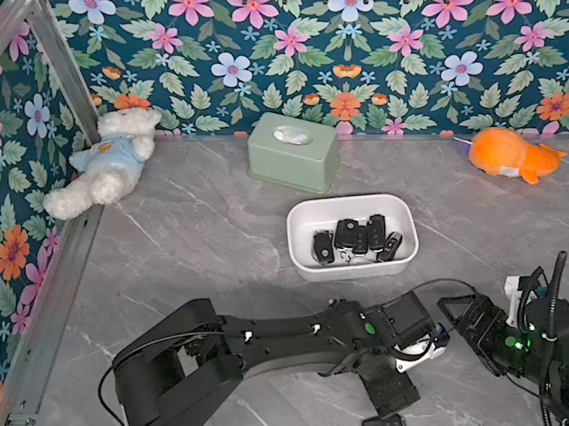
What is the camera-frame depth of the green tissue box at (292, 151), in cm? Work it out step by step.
Edges: (247, 147), (337, 155)
True size: about 19.4 cm
Size in the image = sqrt((337 - 247)^2 + (155 - 147)^2) = 90 px
Focal length: about 510 px
Depth = focal length * true size / size in the image = 510 * 19.4 / 90 = 109.9 cm
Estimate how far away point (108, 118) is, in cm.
112.4
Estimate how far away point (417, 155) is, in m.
1.20
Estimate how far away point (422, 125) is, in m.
1.24
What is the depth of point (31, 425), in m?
0.84
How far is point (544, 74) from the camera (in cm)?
113.1
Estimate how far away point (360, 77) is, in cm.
113.6
